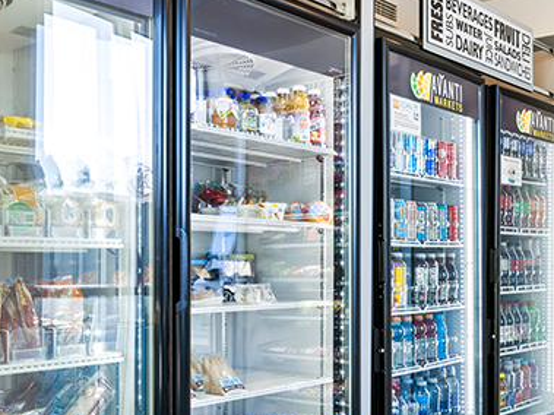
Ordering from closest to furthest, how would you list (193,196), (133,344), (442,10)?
(133,344) < (193,196) < (442,10)

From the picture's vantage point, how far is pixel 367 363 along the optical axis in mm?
3081

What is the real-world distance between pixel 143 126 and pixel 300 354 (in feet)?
3.84

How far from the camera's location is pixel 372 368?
3.21 meters

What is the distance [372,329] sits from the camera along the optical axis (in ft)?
10.6

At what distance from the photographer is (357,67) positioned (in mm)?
3077

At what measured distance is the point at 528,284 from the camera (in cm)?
432

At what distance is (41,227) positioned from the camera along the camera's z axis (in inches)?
91.8

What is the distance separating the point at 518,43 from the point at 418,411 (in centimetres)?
210

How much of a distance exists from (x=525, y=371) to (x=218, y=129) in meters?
2.61

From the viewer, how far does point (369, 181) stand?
3124mm

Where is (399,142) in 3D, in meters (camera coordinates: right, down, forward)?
(0.56, -0.30, 3.48)

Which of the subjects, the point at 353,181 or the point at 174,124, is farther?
the point at 353,181

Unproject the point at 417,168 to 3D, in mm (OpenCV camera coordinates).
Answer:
(668, -185, 3608)

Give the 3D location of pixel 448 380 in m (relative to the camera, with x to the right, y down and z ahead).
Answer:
(0.88, 0.89, 3.84)

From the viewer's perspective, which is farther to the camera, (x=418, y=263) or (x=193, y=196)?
(x=418, y=263)

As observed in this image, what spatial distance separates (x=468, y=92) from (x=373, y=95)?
2.60ft

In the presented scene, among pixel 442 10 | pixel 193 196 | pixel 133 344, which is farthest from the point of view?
pixel 442 10

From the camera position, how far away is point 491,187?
3873 millimetres

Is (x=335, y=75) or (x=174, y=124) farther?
(x=335, y=75)

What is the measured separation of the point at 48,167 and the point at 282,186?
39.6 inches

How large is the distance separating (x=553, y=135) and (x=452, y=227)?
3.55 ft

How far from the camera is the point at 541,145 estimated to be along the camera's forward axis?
4474 mm
